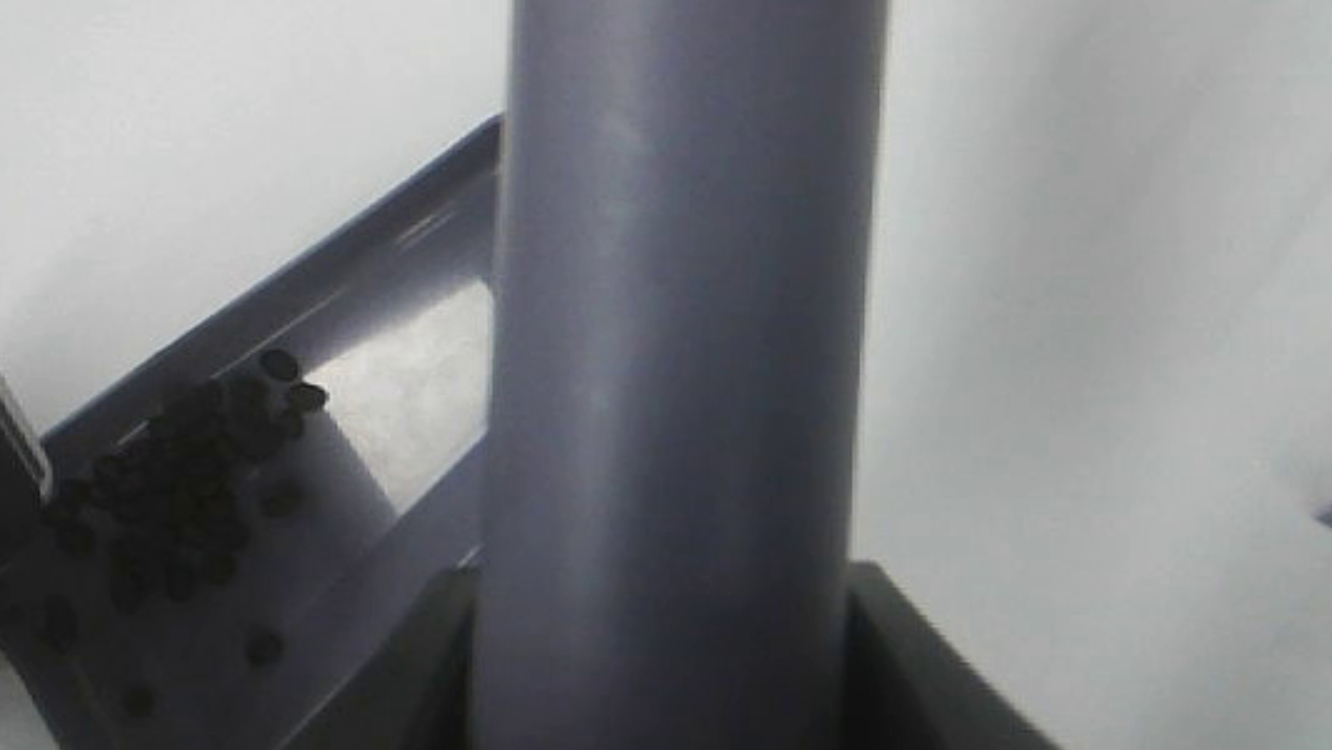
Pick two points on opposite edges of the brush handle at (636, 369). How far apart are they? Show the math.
Real span ≈ 2.9 cm
Edge pixels: (495, 361), (857, 384)
Apparent span = √((857 − 495)² + (384 − 361)²) = 363 px
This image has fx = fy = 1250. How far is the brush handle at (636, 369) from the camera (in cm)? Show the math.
Distance from the camera = focal length × real span / apparent span = 1250 × 2.9 / 363 = 10.0 cm
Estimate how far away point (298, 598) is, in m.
0.352
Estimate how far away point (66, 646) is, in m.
0.361
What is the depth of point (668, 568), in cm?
9.3
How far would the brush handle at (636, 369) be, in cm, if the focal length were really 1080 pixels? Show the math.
Distance from the camera = focal length × real span / apparent span = 1080 × 2.9 / 363 = 8.6 cm
